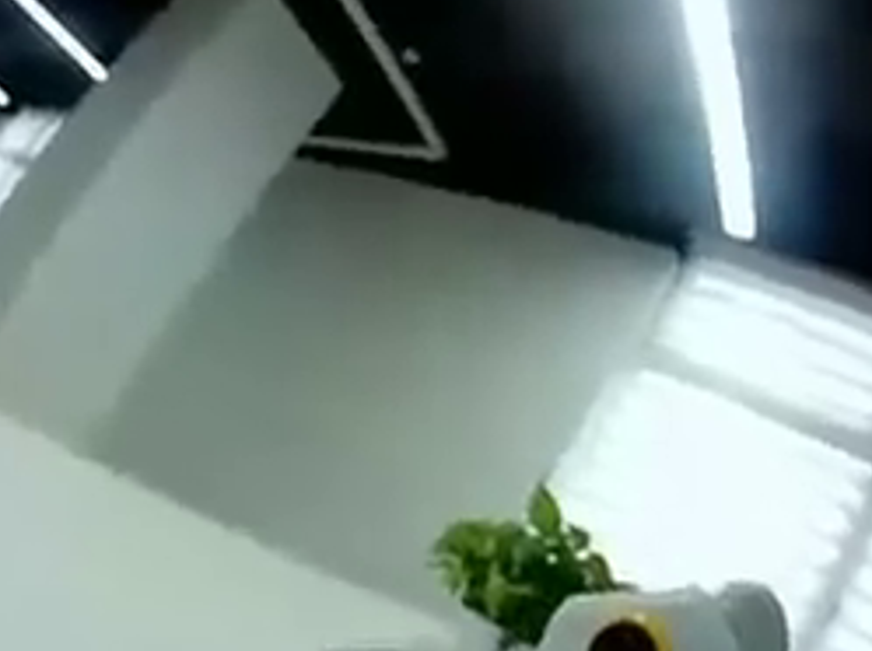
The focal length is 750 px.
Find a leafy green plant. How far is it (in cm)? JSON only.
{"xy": [509, 572], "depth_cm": 121.5}
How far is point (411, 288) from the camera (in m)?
3.53
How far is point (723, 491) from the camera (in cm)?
256.8
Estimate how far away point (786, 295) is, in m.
2.75
